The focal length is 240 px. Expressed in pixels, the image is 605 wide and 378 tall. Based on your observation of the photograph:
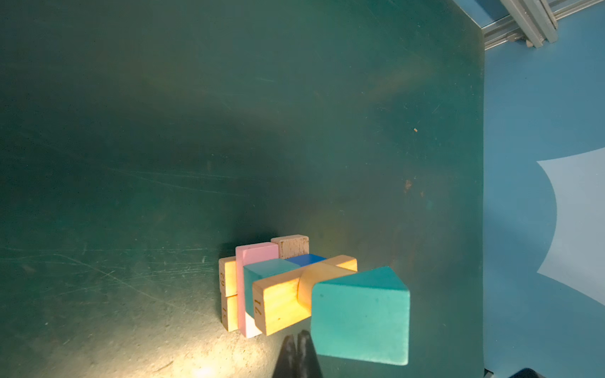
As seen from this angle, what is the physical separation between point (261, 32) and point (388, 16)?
198 millimetres

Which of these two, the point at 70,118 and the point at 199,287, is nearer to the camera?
the point at 70,118

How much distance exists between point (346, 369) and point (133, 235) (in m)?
0.253

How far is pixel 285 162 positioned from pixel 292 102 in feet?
0.175

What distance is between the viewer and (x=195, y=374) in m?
0.166

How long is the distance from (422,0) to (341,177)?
301 mm

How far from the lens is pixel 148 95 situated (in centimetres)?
15.8

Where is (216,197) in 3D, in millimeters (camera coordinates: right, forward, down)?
(-66, 181, 7)

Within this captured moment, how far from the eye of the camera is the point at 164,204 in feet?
0.524

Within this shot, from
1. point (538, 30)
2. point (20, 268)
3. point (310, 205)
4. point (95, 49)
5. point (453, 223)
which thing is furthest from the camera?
point (538, 30)

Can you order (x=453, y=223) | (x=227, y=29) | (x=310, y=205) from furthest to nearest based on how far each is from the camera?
(x=453, y=223)
(x=310, y=205)
(x=227, y=29)

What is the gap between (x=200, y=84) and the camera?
17.8 cm

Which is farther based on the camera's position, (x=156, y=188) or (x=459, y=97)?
(x=459, y=97)

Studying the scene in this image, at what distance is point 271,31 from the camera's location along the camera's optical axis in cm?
21.6

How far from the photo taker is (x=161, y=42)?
16.4cm

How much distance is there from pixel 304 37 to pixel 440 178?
305mm

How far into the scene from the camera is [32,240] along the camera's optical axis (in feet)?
0.401

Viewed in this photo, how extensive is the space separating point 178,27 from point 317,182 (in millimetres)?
159

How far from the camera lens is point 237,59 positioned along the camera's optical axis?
0.196 meters

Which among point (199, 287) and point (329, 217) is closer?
point (199, 287)

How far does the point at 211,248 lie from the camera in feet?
0.581

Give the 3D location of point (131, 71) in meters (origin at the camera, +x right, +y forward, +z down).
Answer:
(-0.109, 0.153, -0.069)

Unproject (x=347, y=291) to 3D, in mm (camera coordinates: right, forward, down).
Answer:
(20, 104, 43)
